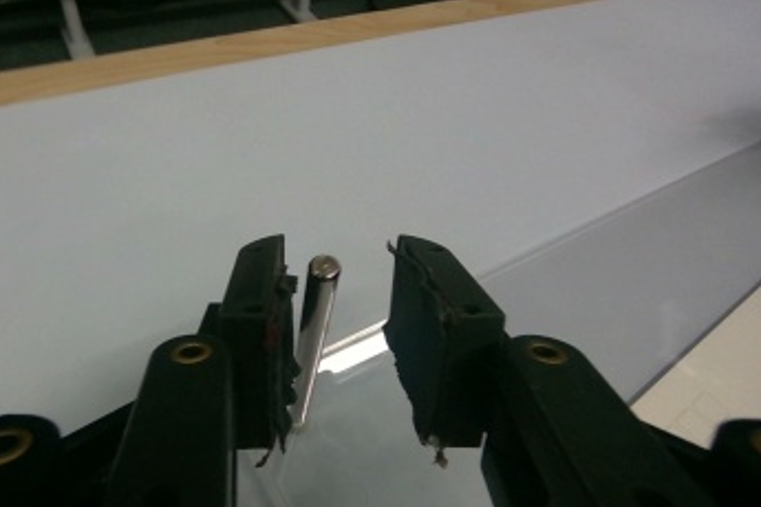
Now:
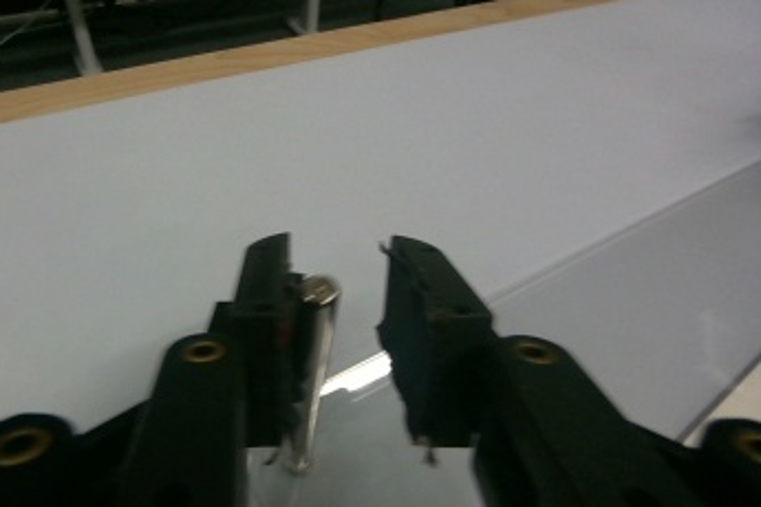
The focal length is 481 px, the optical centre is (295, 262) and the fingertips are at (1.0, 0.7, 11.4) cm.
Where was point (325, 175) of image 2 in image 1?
[320, 166]
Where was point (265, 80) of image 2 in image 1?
[264, 69]
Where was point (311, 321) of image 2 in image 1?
[316, 293]
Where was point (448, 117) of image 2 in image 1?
[440, 111]
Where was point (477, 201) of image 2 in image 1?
[466, 191]
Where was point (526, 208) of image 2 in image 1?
[511, 198]
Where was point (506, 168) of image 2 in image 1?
[493, 160]
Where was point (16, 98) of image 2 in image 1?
[15, 79]
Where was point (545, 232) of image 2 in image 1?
[528, 221]
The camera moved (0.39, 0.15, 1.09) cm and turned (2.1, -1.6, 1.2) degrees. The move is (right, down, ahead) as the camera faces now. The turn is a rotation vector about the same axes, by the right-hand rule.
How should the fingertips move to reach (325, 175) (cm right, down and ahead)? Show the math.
Match in image 1: (320, 166)
Lens distortion: small
With the camera's turn undone = (320, 166) rotated by (-2.1, 1.6, -1.2) degrees = (331, 183)
Shift in y = 183 - 175 = 8 px, too small to triangulate
Depth by eye ≈ 20.5 cm
Right of the camera = (x - centre x) × depth / focal length = (325 - 295) × 20.5 / 481 = 1.3 cm
Down from the camera = (y - centre y) × depth / focal length = (175 - 262) × 20.5 / 481 = -3.7 cm
From the fingertips = (right, down, depth) - fingertips = (1.3, -3.7, 20.5) - (1.0, 0.7, 11.4) = (0.3, -4.4, 9.1) cm
Between the fingers? no
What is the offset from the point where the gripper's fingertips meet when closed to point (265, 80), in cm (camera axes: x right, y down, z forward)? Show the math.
Match in image 1: (264, 69)
Lens distortion: small
With the camera's turn undone = (264, 69) rotated by (-2.1, 1.6, -1.2) degrees = (274, 90)
Shift in y = 90 - 80 = 10 px
Pixels from centre = 90 - 262 = -172 px
Depth = (focal length × move down - pixels from centre × move ahead) / shift = (481 × 0.15 - (-172) × 1.09) / 10 = (72.15 - (-187.48)) / 10 = 259.63 / 10 = 26.0 cm
Right of the camera = (x - centre x) × depth / focal length = (265 - 295) × 26.0 / 481 = -1.6 cm
Down from the camera = (y - centre y) × depth / focal length = (80 - 262) × 26.0 / 481 = -9.8 cm
From the fingertips = (right, down, depth) - fingertips = (-1.6, -9.8, 26.0) - (1.0, 0.7, 11.4) = (-2.6, -10.5, 14.6) cm
Between the fingers? no
